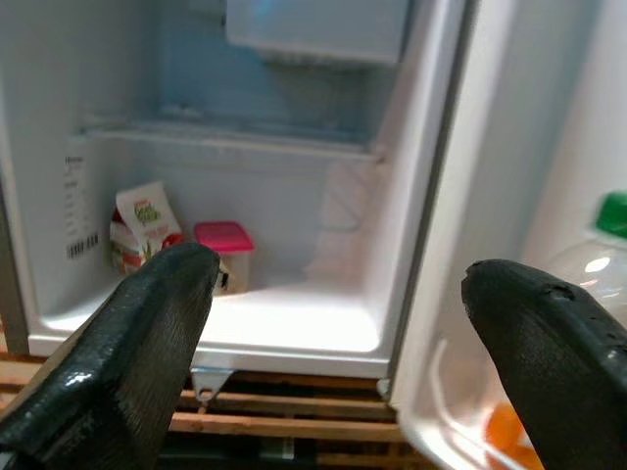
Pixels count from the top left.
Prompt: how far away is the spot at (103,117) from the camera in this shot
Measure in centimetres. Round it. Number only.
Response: 47

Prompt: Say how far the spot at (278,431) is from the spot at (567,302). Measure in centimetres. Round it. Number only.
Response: 35

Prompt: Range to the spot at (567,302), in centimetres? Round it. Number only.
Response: 7

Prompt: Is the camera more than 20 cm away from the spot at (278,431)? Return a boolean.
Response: true

